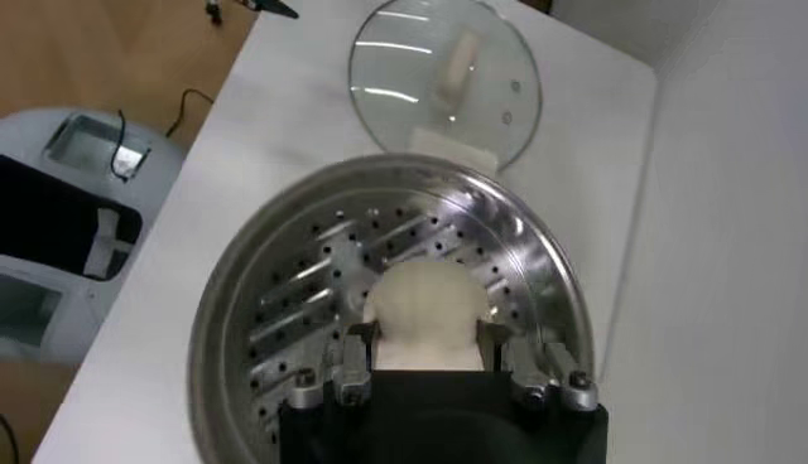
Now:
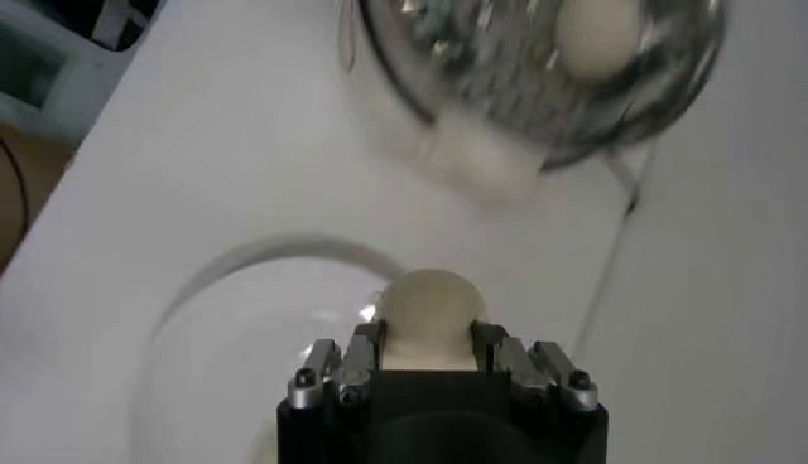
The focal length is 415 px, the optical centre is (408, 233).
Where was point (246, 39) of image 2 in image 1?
[163, 358]
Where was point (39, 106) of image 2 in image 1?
[38, 344]
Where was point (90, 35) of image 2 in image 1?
[82, 272]
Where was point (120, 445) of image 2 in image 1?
out of view
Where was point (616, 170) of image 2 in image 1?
hidden
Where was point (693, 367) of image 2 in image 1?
out of view
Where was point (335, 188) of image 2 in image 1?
out of view
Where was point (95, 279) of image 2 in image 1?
out of view
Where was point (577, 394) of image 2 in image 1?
on the gripper
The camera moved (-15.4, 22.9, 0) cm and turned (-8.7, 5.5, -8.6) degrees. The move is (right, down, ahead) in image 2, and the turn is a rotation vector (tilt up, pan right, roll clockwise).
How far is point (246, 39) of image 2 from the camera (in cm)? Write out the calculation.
Match in image 1: (163, 358)
Lens distortion: small
With the camera's turn undone = (163, 358) rotated by (8.7, -5.5, 8.6) degrees = (102, 256)
Parallax in y = 256 - 39 = 217 px
Pixels from centre = 256 - 233 = 23 px
Depth = (focal length * move down - pixels from centre * move ahead) / parallax = (415 * 22.9 - 23 * 0) / 217 = (9503.5 - 0) / 217 = 9503.5 / 217 = 43.8 cm
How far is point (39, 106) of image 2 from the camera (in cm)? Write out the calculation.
Match in image 1: (38, 344)
Lens distortion: small
With the camera's turn undone = (38, 344) rotated by (8.7, -5.5, 8.6) degrees = (-41, 223)
Parallax in y = 223 - 106 = 117 px
Pixels from centre = 223 - 233 = -10 px
Depth = (focal length * move down - pixels from centre * move ahead) / parallax = (415 * 22.9 - (-10) * 0) / 117 = (9503.5 - 0) / 117 = 9503.5 / 117 = 81.2 cm
